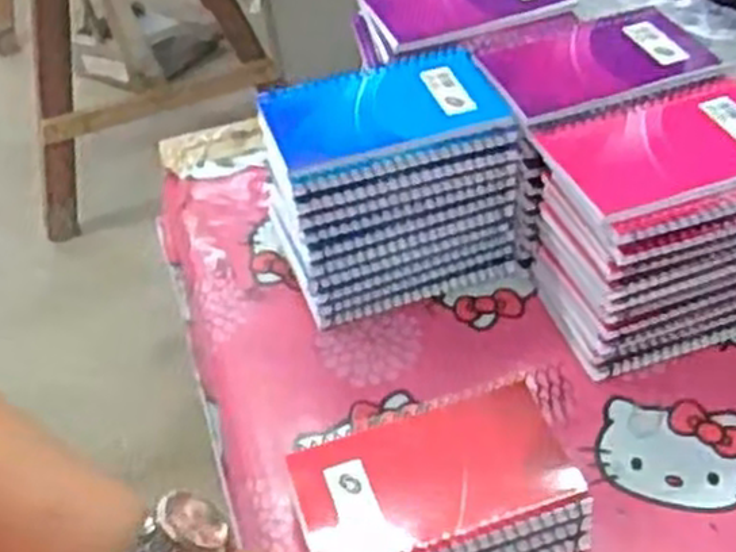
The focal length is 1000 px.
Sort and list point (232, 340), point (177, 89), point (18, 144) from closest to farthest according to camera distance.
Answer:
point (232, 340)
point (177, 89)
point (18, 144)

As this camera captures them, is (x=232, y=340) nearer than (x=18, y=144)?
Yes

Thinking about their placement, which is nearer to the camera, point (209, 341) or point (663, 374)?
point (663, 374)

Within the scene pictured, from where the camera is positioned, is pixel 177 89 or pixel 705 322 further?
pixel 177 89

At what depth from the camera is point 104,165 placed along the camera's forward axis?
1.771 metres

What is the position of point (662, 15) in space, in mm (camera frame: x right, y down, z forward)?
(186, -165, 625)

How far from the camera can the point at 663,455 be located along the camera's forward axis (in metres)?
0.527

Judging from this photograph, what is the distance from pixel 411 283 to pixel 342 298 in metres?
0.045

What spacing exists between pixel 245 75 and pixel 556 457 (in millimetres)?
1324

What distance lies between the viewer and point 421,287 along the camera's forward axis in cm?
62.4

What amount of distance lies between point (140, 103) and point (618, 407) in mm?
1357

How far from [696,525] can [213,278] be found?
335 millimetres

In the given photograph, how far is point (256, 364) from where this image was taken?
605 mm

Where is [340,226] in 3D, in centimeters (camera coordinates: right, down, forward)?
(-1.5, -2.8, 57.5)

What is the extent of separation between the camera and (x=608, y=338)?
1.792 feet

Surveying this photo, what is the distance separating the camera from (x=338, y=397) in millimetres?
580

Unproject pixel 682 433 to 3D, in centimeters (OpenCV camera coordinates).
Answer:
(17.2, 8.6, 53.4)

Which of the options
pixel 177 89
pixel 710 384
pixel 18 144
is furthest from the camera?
pixel 18 144

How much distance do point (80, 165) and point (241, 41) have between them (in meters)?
0.351

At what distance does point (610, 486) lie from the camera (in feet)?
1.685

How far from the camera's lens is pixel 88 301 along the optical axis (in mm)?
1804

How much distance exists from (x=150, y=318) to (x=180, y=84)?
0.407 metres

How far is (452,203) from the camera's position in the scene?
1.938 feet
